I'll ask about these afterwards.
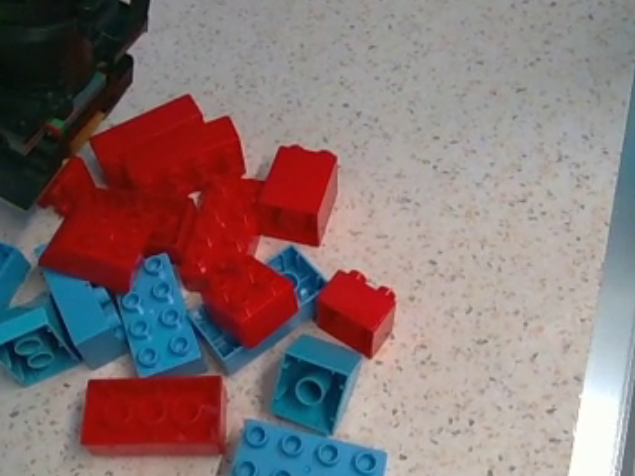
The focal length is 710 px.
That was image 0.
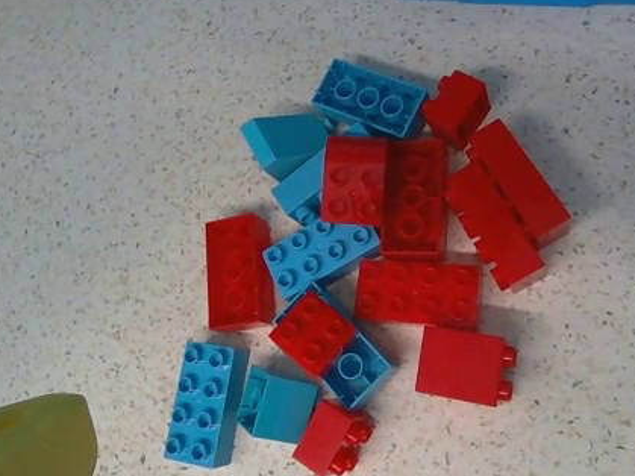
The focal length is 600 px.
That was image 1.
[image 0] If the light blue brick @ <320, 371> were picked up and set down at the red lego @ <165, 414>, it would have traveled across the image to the left.
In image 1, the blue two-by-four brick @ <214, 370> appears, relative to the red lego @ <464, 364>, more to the left.
